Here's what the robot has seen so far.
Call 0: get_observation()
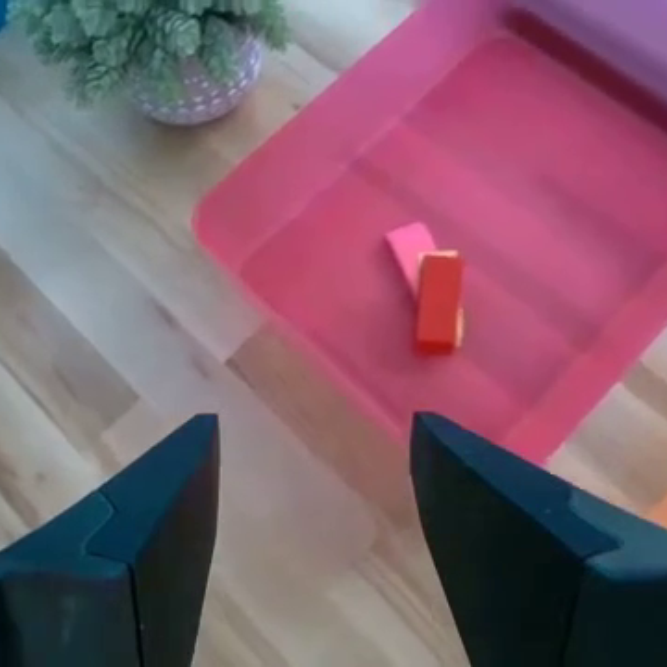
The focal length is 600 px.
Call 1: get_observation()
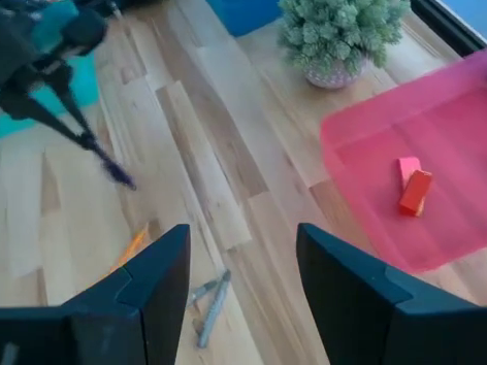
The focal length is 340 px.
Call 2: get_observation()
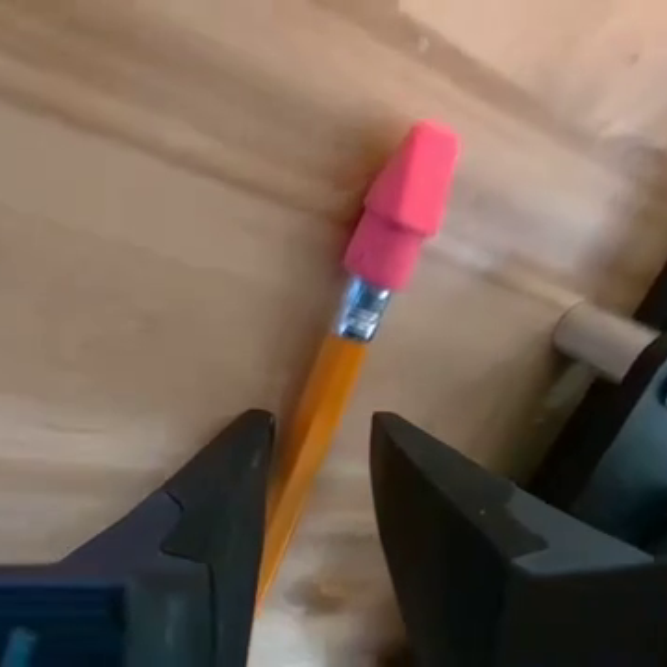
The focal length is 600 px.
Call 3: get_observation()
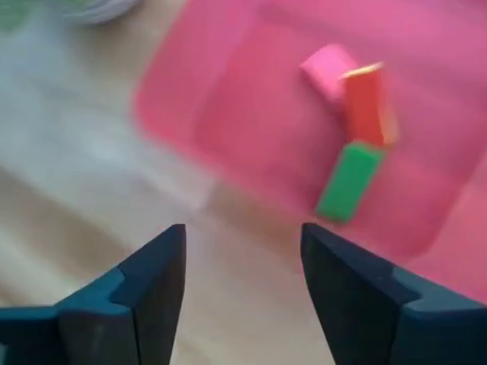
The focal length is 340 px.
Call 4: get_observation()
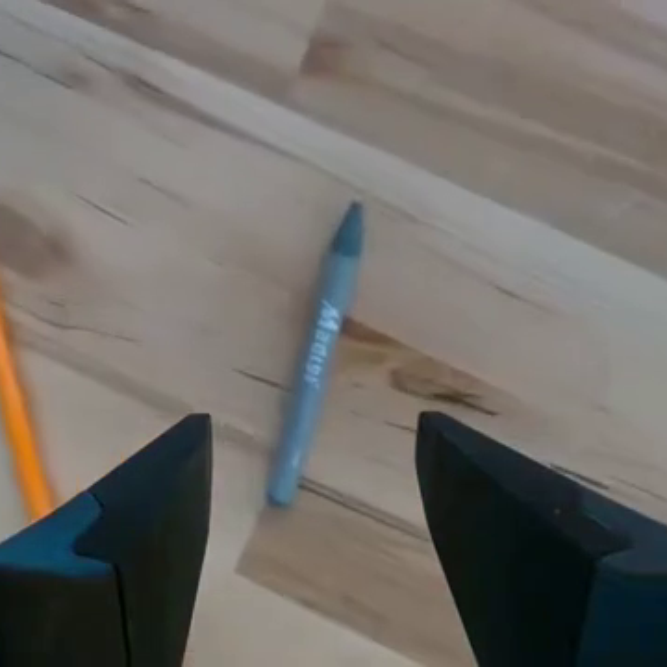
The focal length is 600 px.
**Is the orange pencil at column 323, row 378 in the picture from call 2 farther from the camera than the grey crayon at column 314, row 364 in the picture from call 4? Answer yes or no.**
No.

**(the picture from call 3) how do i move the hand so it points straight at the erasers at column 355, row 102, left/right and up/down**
Right by 0.067 m, then up by 0.031 m.

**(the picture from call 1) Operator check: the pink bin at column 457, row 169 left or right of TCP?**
Right.

